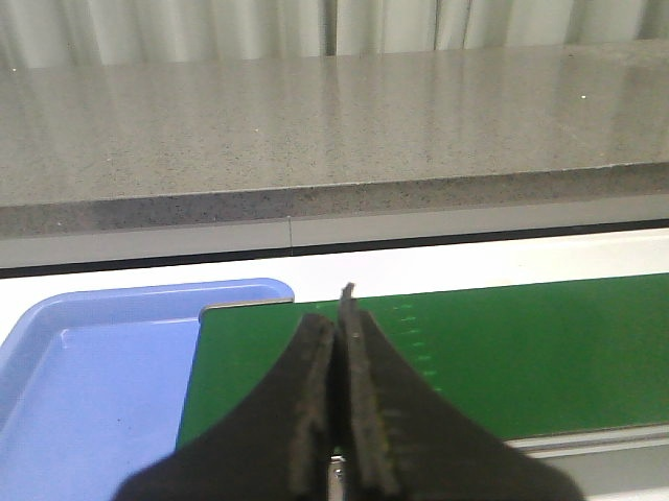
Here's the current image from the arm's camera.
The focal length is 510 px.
the surface at (191, 312) camera range: 0.52 meters.
lens-to-surface at (167, 128) distance: 0.75 meters.
estimated depth of the surface at (474, 363): 0.37 meters.
distance camera to the surface at (408, 467): 0.06 meters.
the surface at (595, 112)/the surface at (617, 152) farther from lens: The surface at (595, 112).
the surface at (474, 363) to the surface at (167, 128) dist: 0.56 meters.
